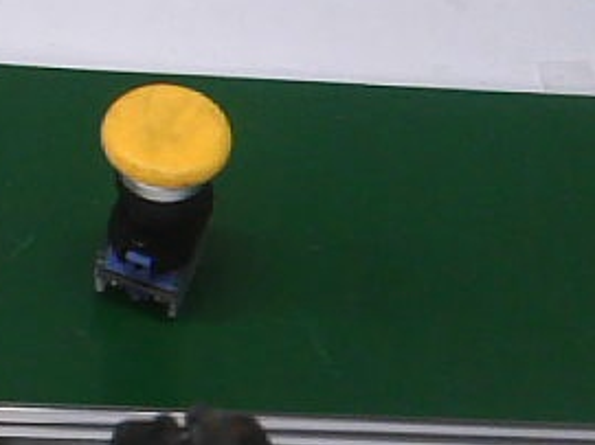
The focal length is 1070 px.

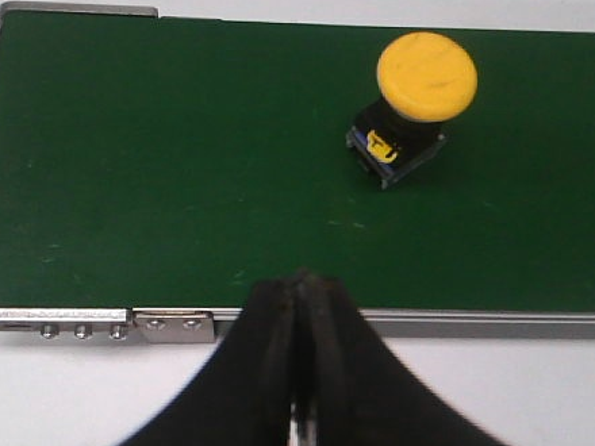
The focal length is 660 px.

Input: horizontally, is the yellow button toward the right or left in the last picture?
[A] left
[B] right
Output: B
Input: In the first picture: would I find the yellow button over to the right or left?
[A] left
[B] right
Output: A
